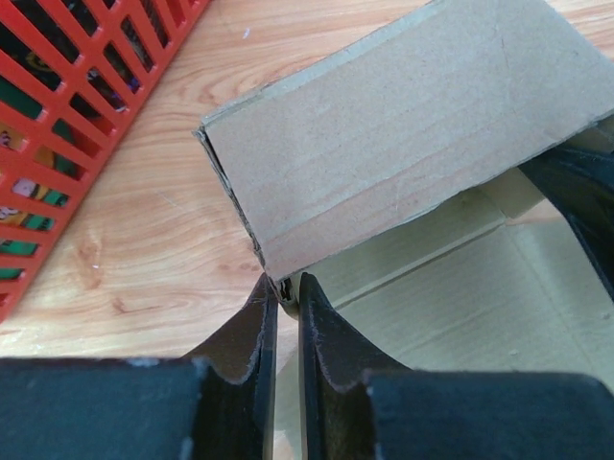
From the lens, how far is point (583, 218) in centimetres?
13.6

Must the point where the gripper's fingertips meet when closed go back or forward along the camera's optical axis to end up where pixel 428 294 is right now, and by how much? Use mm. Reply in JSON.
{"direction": "forward", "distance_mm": 60}

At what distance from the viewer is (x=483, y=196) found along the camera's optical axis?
0.710 feet

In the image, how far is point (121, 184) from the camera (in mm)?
231

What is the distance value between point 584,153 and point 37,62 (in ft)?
0.628

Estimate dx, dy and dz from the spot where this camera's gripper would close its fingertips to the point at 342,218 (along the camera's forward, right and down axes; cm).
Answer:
(-4.0, 1.6, -2.2)

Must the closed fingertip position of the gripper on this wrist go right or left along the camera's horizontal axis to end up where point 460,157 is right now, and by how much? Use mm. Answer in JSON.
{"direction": "right", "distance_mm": 46}

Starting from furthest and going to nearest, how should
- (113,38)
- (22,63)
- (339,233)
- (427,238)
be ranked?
(427,238)
(113,38)
(22,63)
(339,233)

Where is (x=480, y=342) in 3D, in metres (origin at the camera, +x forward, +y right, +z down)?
(0.202, 0.084, 0.055)

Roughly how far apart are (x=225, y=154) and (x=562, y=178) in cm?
10.2

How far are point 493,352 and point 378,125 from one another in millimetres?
141

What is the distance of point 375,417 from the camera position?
3.1 centimetres

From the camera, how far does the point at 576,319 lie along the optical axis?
20.2 cm

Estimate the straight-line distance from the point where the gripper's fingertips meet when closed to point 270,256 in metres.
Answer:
0.040

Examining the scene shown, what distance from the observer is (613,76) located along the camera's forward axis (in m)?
0.106

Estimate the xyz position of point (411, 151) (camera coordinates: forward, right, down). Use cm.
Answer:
(11.2, 2.8, -2.1)

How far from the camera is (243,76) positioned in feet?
0.787

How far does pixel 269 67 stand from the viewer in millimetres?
240

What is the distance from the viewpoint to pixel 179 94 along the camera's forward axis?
24.0 cm

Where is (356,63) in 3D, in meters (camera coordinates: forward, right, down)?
(0.123, 0.014, -0.049)

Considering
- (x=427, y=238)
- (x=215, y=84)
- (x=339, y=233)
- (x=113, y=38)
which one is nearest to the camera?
(x=339, y=233)

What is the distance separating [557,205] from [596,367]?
104 mm

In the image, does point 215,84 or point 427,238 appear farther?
point 215,84

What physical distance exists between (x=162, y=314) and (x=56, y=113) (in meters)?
0.108

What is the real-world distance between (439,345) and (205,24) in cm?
22.5

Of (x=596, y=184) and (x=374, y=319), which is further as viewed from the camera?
(x=374, y=319)
